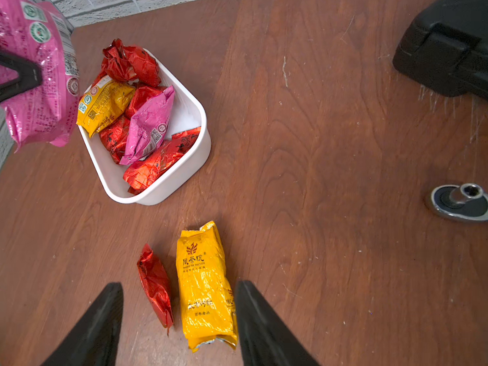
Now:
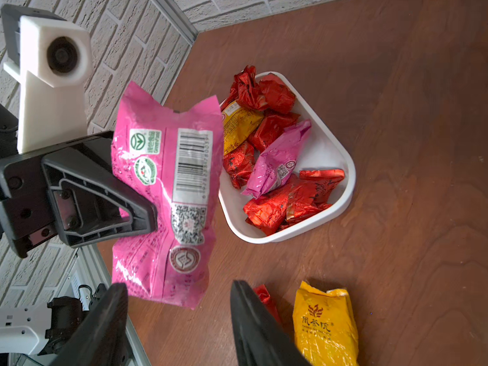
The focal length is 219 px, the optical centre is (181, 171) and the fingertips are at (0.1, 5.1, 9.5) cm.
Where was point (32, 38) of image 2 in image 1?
out of view
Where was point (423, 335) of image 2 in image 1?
[266, 237]
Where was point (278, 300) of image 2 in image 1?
[164, 258]
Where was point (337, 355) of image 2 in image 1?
[211, 279]
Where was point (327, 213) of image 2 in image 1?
[189, 154]
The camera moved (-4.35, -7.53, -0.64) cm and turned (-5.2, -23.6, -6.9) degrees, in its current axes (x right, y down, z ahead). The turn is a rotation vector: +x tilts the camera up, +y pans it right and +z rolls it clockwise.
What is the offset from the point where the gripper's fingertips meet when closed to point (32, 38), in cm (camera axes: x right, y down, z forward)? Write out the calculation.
Match in image 1: out of view, so can't triangulate
Depth by eye ≈ 12.2 cm
Right of the camera ≈ -8.3 cm
Down from the camera ≈ -7.0 cm
Offset = (right, down, depth) - fingertips = (-8.3, -7.0, 12.2) - (0.1, 5.1, 9.5) = (-8.4, -12.1, 2.7) cm
Between the fingers? no
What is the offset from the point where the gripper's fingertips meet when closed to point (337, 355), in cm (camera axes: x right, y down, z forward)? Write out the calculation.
Match in image 1: (211, 279)
Lens distortion: small
Corrected for the turn = (211, 279) rotated by (5.2, 23.6, 6.9) degrees = (296, 277)
Disparity in y = 277 - 355 = -78 px
Pixels from centre = 277 - 171 = 106 px
Depth = (focal length × move down - pixels from centre × move ahead) / disparity = (219 × (-7.53) - 106 × (-0.64)) / (-78) = (-1649.07 - (-67.84)) / (-78) = -1581.23 / (-78) = 20.3 cm
Right of the camera ≈ 14.5 cm
Down from the camera ≈ 15.9 cm
Offset = (right, down, depth) - fingertips = (14.5, 15.9, 20.3) - (0.1, 5.1, 9.5) = (14.4, 10.8, 10.8) cm
Between the fingers? no
